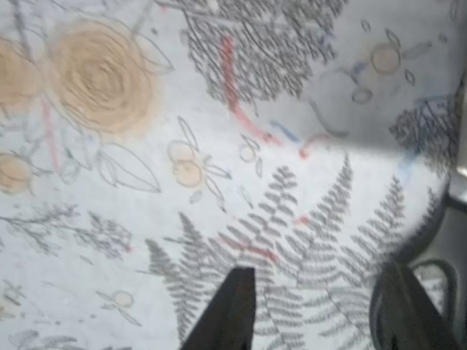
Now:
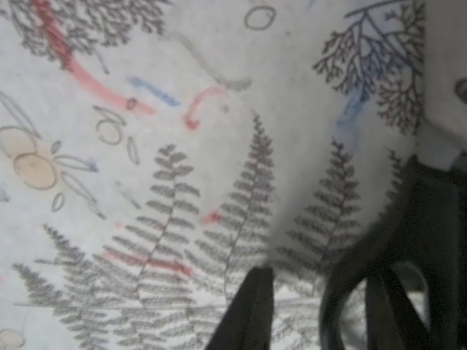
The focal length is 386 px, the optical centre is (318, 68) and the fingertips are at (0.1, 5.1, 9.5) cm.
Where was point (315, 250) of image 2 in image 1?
[368, 251]
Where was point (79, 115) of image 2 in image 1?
[230, 140]
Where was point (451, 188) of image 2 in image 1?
out of view
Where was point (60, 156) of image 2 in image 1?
[208, 165]
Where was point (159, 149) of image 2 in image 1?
[278, 168]
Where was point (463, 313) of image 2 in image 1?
out of view
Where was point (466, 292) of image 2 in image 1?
out of view
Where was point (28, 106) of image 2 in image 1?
[197, 130]
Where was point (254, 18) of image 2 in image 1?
[358, 96]
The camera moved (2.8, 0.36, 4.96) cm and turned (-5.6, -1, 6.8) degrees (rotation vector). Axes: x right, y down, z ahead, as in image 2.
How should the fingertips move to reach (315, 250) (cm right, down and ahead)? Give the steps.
In image 1: (368, 251)
Lens distortion: small
Without the rotation = (368, 251) rotated by (5.6, 1, -6.8) degrees = (391, 200)
Shift in x = 391 - 315 = 76 px
Pixels from centre = 391 - 318 = 73 px
Depth = (focal length * move right - pixels from centre * move ahead) / shift = (386 * 2.8 - 73 * 4.96) / 76 = (1080.8 - 362.08) / 76 = 718.72 / 76 = 9.5 cm
Right of the camera: about -0.1 cm
Down from the camera: about 4.2 cm
From the fingertips = (right, down, depth) - fingertips = (-0.1, 4.2, 9.5) - (0.1, 5.1, 9.5) = (-0.2, -0.9, 0.0) cm
Between the fingers? yes
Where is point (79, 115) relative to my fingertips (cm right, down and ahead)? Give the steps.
In image 1: (230, 140)
Lens distortion: small
Without the rotation = (230, 140) rotated by (5.6, 1, -6.8) degrees = (245, 111)
Shift in x = 245 - 79 = 166 px
Pixels from centre = 245 - 318 = -73 px
Depth = (focal length * move right - pixels from centre * move ahead) / shift = (386 * 2.8 - (-73) * 4.96) / 166 = (1080.8 - (-362.08)) / 166 = 1442.88 / 166 = 8.7 cm
Right of the camera = (x - centre x) * depth / focal length = (79 - 318) * 8.7 / 386 = -5.4 cm
Down from the camera = (y - centre y) * depth / focal length = (115 - 68) * 8.7 / 386 = 1.1 cm
From the fingertips = (right, down, depth) - fingertips = (-5.4, 1.1, 8.7) - (0.1, 5.1, 9.5) = (-5.5, -4.0, -0.8) cm
Between the fingers? no
